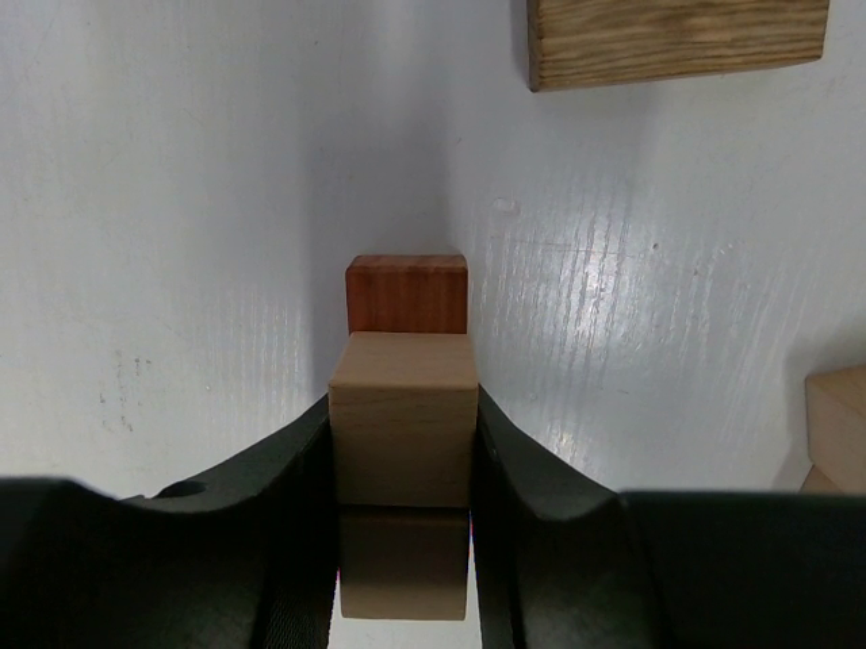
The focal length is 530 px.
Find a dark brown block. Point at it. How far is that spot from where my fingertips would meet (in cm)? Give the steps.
Where the fingertips would meet: pixel (410, 390), depth ~ 14.9 cm
Dark brown block: pixel (398, 294), depth ~ 12.8 cm
Ahead = object depth - fingertip depth = 12.8 - 14.9 = -2.1 cm
Right of the fingertips ~ -0.2 cm
Down from the fingertips ~ -2.6 cm
Total distance = sqrt(ahead**2 + right**2 + down**2) = sqrt((-2.1)**2 + (-0.2)**2 + (-2.6)**2) = 3.3 cm
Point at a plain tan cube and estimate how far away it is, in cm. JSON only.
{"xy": [403, 388], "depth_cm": 10.4}
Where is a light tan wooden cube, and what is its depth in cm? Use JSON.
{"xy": [834, 392], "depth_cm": 14.1}
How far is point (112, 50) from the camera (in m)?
0.12
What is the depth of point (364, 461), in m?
0.11
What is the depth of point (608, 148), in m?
0.13
